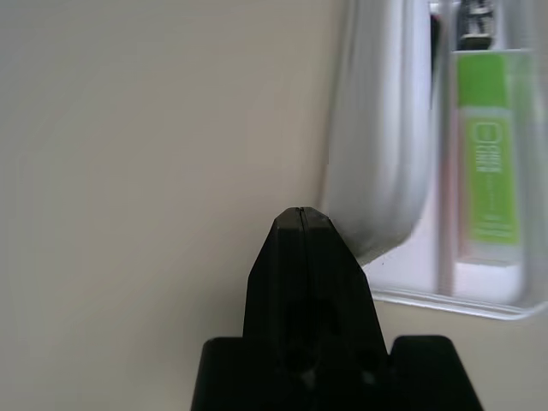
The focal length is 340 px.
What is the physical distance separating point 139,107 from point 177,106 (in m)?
0.029

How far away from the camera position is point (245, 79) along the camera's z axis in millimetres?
223

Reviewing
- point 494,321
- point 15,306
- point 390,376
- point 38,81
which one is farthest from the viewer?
point 38,81

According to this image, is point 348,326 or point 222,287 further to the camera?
point 222,287

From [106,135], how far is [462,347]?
237 mm

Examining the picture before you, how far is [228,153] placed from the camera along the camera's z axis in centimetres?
20.2

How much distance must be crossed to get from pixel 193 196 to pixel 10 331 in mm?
124

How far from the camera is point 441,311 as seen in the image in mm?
147

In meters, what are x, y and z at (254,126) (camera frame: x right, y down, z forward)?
(-0.012, -0.050, 0.206)

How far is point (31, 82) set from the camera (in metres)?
0.268

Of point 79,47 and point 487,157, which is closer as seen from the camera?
point 487,157

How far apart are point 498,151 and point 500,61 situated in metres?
0.060

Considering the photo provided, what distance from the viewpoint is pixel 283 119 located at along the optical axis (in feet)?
0.667

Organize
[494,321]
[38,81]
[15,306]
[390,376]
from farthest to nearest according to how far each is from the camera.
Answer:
[38,81] → [15,306] → [494,321] → [390,376]

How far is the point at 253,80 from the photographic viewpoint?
0.221 m

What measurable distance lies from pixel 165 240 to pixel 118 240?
0.098 ft

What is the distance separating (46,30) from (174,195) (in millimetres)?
225

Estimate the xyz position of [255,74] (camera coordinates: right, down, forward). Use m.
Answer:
(-0.013, -0.089, 0.223)

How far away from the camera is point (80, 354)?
0.171m

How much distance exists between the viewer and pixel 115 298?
180 millimetres

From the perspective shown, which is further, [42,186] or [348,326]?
[42,186]

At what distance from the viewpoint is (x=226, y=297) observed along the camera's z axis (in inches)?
6.61

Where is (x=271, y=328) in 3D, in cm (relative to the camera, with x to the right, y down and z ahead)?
(-0.1, 2.5, 6.9)
